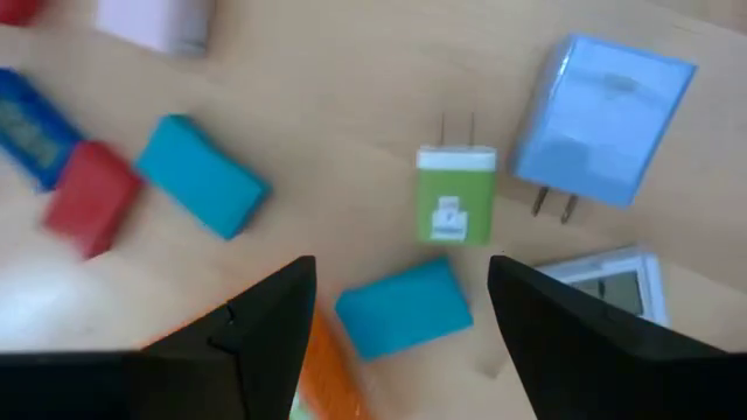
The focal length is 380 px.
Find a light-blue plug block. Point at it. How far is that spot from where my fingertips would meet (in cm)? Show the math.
Where the fingertips would meet: pixel (408, 272), depth ≈ 10.9 cm
Light-blue plug block: pixel (601, 117), depth ≈ 13.9 cm
Forward = object depth - fingertip depth = 13.9 - 10.9 = 3.0 cm
Right of the fingertips ≈ 7.5 cm
Down from the fingertips ≈ -5.2 cm
Straight-line distance = √(forward² + right² + down²) = √(3.0² + 7.5² + (-5.2)²) = 9.6 cm
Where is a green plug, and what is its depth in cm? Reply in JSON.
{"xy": [454, 191], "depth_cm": 15.1}
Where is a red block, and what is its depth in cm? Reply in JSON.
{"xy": [89, 200], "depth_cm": 20.7}
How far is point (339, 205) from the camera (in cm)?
19.7
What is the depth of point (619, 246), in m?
0.175
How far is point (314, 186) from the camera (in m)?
0.196
